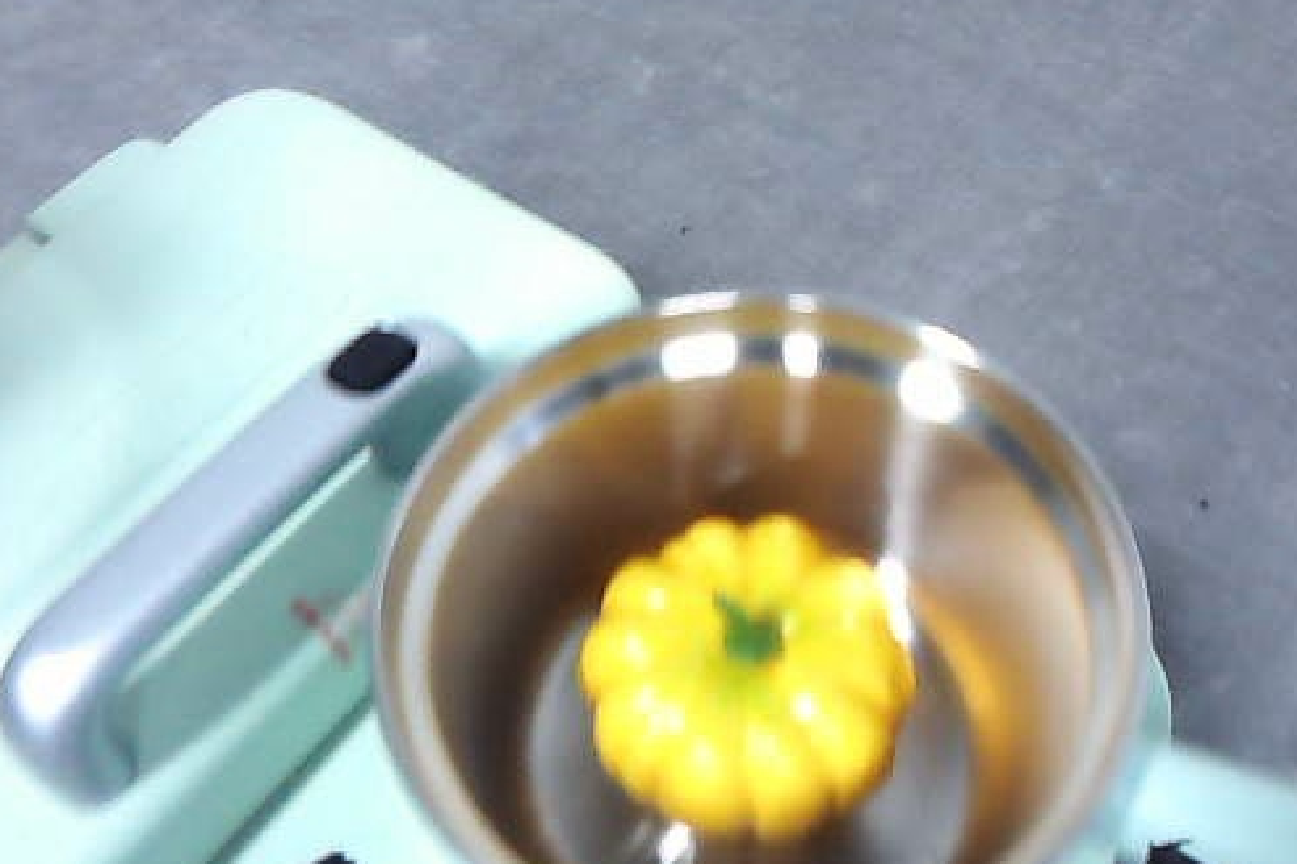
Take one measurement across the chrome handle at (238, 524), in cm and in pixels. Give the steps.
True span ≈ 13.0 cm
Opposite edges: (30, 760), (421, 320)
Span in pixels = √((421 − 30)² + (760 − 320)²) = 589 px
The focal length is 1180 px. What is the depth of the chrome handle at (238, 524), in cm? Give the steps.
Distance = focal length × true span / span in pixels = 1180 × 13.0 / 589 = 26.0 cm
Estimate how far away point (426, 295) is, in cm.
33.8
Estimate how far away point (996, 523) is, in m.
0.266
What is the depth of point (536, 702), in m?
0.281
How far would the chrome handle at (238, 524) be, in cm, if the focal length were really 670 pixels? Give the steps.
Distance = focal length × true span / span in pixels = 670 × 13.0 / 589 = 14.8 cm
